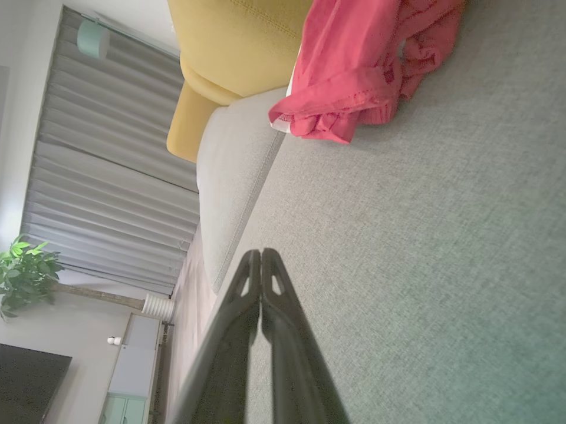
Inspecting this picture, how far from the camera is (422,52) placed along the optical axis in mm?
184

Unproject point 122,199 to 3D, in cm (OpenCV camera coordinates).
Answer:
(-205.7, -16.7, 358.2)

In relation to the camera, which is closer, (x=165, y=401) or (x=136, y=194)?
(x=165, y=401)

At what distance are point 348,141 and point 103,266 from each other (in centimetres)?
439.5

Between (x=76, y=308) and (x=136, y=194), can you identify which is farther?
(x=136, y=194)

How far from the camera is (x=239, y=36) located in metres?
0.599

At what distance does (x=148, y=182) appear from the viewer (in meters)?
3.621

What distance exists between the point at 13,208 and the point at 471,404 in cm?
459.1

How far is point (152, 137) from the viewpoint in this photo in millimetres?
3501

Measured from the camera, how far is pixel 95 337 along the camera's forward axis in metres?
2.826

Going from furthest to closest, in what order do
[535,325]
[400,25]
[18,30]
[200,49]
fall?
1. [18,30]
2. [200,49]
3. [400,25]
4. [535,325]

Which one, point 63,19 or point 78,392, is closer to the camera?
point 78,392

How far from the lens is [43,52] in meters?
2.943

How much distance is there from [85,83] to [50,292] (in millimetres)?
2445

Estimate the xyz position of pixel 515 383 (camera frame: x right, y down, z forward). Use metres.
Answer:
(0.090, 0.066, 0.111)

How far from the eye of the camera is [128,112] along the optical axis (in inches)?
132.23

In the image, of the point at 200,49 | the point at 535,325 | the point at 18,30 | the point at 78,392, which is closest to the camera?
the point at 535,325

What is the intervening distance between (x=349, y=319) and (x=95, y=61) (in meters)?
4.038

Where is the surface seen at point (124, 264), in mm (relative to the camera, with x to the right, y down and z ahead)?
(-2198, 720, 3819)

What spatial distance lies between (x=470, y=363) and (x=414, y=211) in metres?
0.081

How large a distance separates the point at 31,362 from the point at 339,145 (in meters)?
3.228

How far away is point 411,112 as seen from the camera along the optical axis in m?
0.202

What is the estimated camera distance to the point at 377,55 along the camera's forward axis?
167 mm
